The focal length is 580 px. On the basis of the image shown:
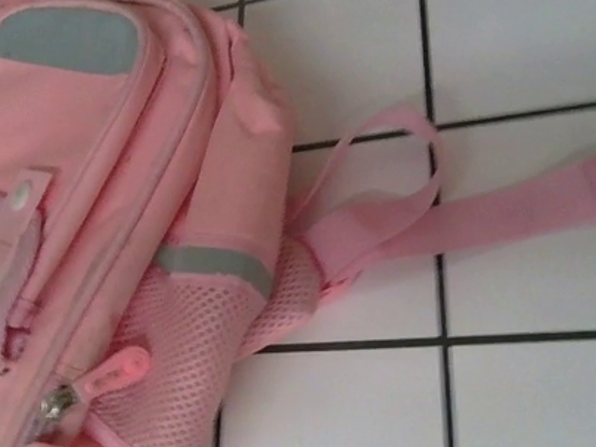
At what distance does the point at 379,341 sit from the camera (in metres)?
0.245

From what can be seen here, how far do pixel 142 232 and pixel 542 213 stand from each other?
0.541 feet

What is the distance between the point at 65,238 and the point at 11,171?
0.060 m

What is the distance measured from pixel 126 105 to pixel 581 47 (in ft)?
0.663

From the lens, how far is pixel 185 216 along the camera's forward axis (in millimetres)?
238

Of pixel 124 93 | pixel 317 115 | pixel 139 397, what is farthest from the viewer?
pixel 317 115

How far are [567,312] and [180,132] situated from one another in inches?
6.71

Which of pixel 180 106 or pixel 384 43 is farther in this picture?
pixel 384 43

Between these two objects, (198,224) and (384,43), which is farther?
(384,43)

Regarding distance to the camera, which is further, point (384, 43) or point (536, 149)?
point (384, 43)

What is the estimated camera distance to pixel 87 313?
0.224m

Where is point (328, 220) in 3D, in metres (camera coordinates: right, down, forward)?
(0.014, -0.001, 0.268)

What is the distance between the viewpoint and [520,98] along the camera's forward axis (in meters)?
0.270

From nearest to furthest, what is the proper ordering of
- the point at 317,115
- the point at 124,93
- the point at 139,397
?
1. the point at 139,397
2. the point at 124,93
3. the point at 317,115

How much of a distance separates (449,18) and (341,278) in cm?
14.1

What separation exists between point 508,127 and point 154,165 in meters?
0.156

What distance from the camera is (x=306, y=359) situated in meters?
0.252

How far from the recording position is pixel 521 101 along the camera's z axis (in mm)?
269

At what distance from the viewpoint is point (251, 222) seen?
220 millimetres

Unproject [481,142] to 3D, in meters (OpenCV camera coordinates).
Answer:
(0.082, -0.036, 0.267)

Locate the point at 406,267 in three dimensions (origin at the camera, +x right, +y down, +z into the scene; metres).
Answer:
(0.047, 0.019, 0.255)

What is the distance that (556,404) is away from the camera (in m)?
0.216

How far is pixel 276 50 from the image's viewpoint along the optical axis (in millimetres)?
323
